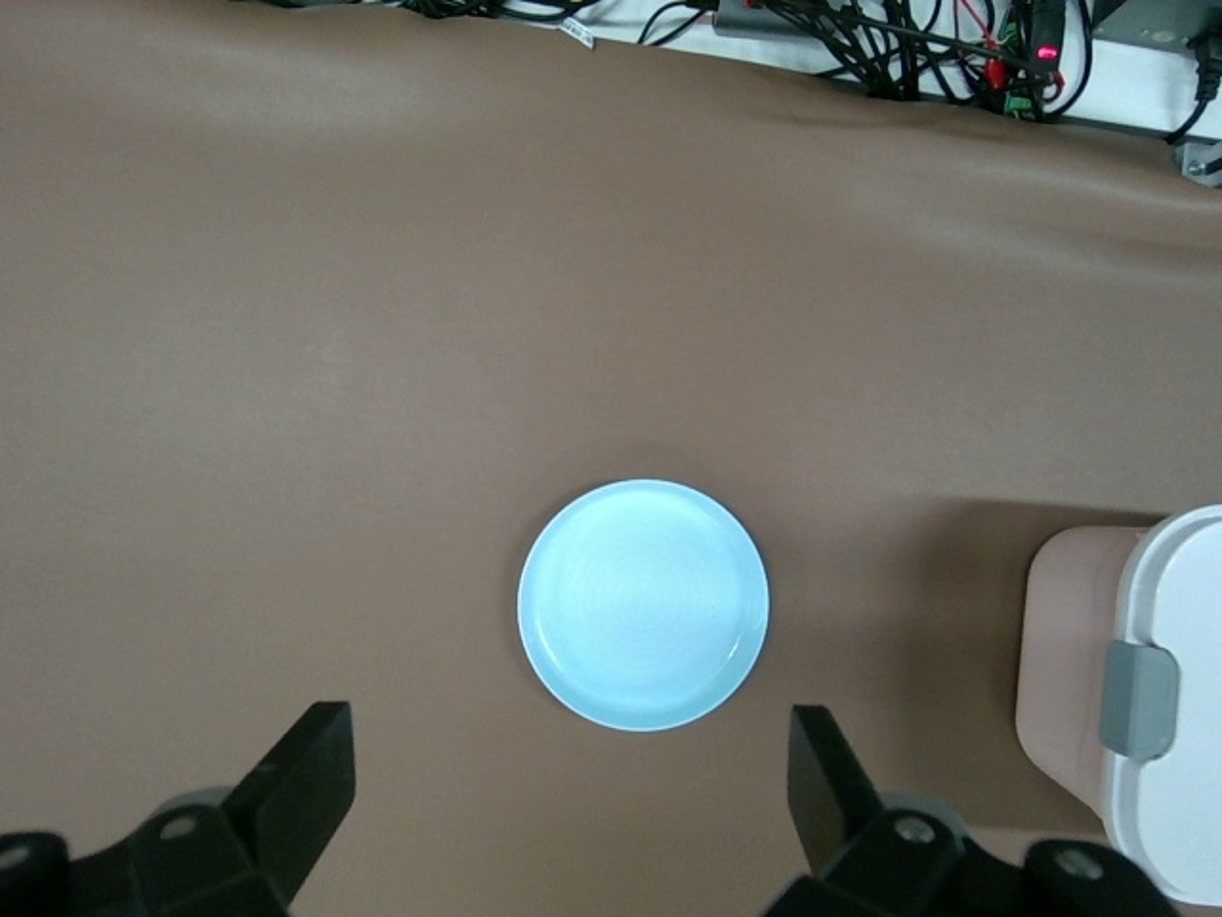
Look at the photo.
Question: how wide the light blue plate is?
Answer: About 18.4 cm

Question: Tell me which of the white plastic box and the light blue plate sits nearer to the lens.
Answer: The white plastic box

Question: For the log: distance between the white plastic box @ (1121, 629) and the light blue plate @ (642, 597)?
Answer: About 30.8 cm

